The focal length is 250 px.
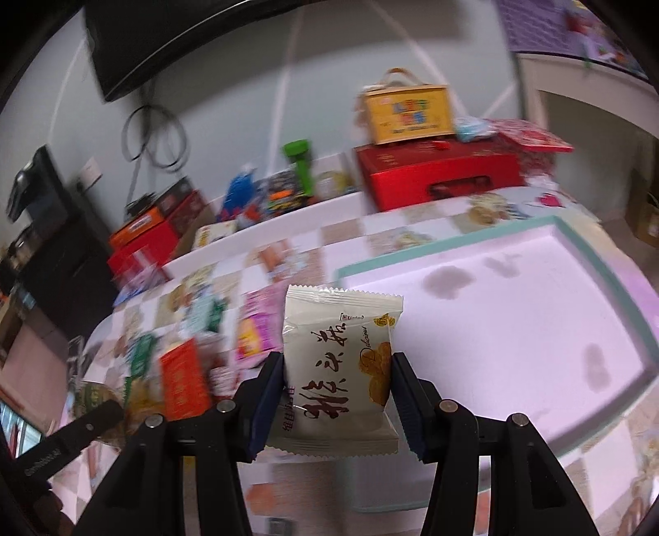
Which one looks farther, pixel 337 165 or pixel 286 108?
pixel 337 165

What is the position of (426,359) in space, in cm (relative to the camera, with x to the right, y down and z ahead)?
(7.7, 5.7, 19.5)

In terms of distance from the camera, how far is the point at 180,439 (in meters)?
0.061

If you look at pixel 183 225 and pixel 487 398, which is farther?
pixel 183 225

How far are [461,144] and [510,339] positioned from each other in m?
0.465

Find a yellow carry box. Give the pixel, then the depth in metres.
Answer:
(408, 111), 0.445 metres

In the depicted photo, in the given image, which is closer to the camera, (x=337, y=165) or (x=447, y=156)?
(x=447, y=156)

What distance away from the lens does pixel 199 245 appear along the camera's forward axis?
19.78 inches

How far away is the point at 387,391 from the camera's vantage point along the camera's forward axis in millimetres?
105

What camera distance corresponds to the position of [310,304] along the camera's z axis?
13.3 cm

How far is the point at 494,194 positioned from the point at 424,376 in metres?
0.334

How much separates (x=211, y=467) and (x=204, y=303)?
0.290 metres

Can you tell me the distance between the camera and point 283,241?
0.379m

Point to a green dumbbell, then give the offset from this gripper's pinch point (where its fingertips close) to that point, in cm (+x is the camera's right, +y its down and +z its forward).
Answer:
[303,165], offset (-7.7, -35.0, 44.6)

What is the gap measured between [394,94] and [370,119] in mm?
85

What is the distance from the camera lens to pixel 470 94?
18.31 inches

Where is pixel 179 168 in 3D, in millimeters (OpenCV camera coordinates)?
(-446, -355, 572)

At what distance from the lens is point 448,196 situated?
16.36 inches

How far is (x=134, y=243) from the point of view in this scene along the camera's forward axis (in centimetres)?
50.6
